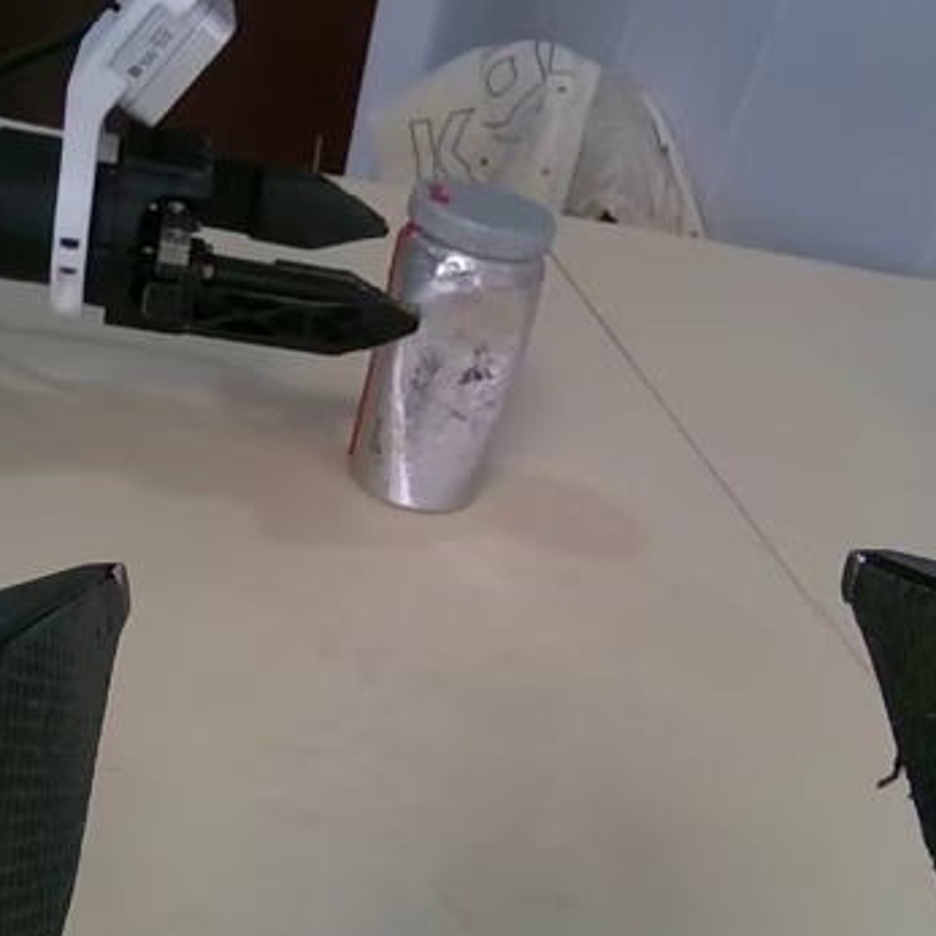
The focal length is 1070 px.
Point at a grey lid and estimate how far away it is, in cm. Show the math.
Position in the image: (485, 220)
Opposite edges: (408, 206), (552, 235)
Size in pixels = √((552 - 408)² + (235 - 206)²) = 147 px
Actual size ≈ 4.7 cm
Depth = focal length · actual size / size in pixels = 1070 · 4.7 / 147 = 34.2 cm
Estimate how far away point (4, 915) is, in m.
0.07
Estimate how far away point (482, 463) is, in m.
0.39
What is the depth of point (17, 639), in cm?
7.7
